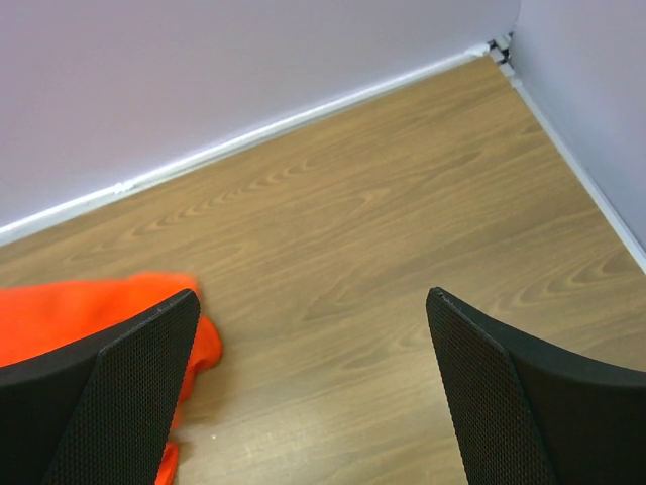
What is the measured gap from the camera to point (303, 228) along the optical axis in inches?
17.57

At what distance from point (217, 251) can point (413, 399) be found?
266 mm

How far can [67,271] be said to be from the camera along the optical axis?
0.502m

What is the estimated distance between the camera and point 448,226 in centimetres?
40.7

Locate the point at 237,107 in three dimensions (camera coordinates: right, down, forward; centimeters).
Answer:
(-10.9, -17.0, 49.1)

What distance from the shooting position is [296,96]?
1.632ft

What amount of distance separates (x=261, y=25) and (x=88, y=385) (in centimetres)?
41.8

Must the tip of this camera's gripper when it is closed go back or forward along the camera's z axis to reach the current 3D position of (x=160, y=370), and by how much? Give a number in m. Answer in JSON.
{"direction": "back", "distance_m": 0.033}

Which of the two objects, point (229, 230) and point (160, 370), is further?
point (229, 230)

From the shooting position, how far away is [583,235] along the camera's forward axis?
0.372m

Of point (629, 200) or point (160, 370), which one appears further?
point (629, 200)

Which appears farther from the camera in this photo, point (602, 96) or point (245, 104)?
point (245, 104)

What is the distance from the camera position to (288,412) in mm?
369

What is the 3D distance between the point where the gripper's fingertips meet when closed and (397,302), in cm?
25.3

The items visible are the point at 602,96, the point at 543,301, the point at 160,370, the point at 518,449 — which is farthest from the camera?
the point at 602,96

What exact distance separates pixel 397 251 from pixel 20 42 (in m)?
0.410

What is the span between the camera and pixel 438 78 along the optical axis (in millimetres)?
487

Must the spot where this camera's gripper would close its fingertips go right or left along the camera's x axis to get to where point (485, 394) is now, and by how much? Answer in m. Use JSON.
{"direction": "right", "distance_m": 0.045}

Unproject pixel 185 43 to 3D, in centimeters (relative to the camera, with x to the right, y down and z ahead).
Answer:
(-14.6, -20.8, 40.7)

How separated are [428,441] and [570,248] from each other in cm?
22.0

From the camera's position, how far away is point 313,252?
43.1 centimetres

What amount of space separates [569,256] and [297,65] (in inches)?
13.94

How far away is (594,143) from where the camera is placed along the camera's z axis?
423 mm

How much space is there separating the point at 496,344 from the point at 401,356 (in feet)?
0.948

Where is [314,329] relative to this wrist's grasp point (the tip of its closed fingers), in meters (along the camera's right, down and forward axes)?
(-0.005, 0.065, 0.247)

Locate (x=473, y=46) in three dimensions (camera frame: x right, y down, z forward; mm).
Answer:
(188, -251, 499)

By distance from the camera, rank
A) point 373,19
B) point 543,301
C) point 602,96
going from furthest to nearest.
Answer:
1. point 373,19
2. point 602,96
3. point 543,301
